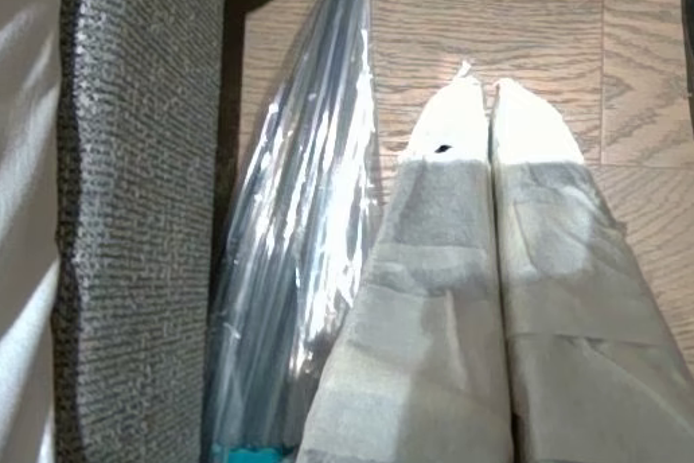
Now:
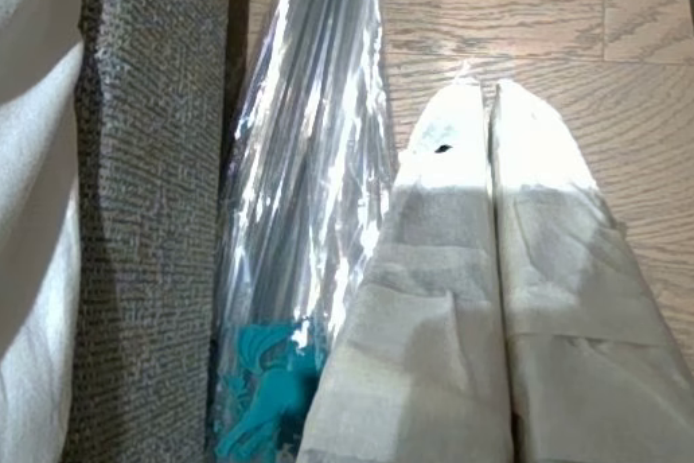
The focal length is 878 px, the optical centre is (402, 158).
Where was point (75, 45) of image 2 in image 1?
[49, 270]
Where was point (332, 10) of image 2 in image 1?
[325, 112]
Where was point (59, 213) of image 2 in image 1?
[31, 459]
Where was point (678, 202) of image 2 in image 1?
[675, 310]
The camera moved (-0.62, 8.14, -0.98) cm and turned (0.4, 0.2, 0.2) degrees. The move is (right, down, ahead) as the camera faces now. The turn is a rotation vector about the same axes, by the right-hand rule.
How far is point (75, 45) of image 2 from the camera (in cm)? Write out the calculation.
Match in image 1: (49, 270)
Lens distortion: small
Corrected for the turn = (49, 270) rotated by (-0.4, -0.2, -0.2) degrees = (46, 278)
Parallax in y = 278 − 45 = 233 px
Pixels from centre = 278 − 158 = 120 px
Depth = (focal length × move down − pixels from centre × move ahead) ÷ parallax = (878 × 8.14 − 120 × (-0.98)) ÷ 233 = (7146.92 − (-117.6)) ÷ 233 = 7264.52 ÷ 233 = 31.2 cm
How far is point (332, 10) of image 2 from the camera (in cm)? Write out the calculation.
Match in image 1: (325, 112)
Lens distortion: small
Corrected for the turn = (325, 112) rotated by (-0.4, -0.2, -0.2) degrees = (322, 118)
Parallax in y = 118 − 10 = 108 px
Pixels from centre = 118 − 158 = -40 px
Depth = (focal length × move down − pixels from centre × move ahead) ÷ parallax = (878 × 8.14 − (-40) × (-0.98)) ÷ 108 = (7146.92 − 39.2) ÷ 108 = 7107.72 ÷ 108 = 65.8 cm
